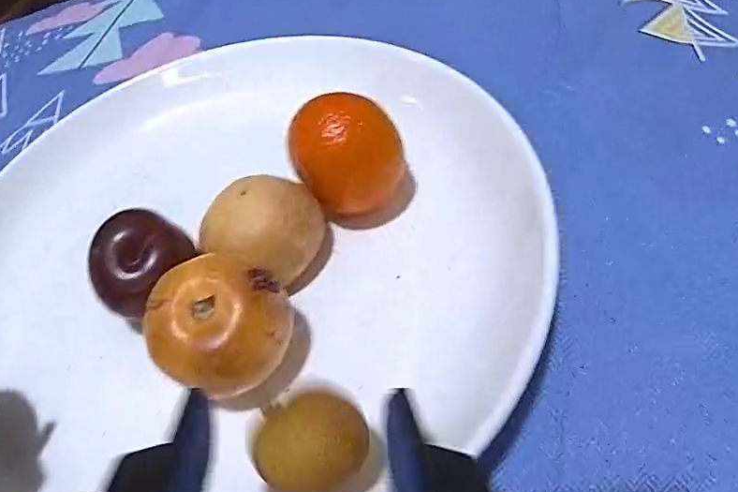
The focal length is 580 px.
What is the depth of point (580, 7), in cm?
28.8
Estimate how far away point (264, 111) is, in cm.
27.1
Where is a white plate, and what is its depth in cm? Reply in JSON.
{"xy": [439, 299], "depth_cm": 18.8}
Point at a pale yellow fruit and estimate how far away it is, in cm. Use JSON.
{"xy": [268, 223], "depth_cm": 19.0}
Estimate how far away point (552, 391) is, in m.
0.17
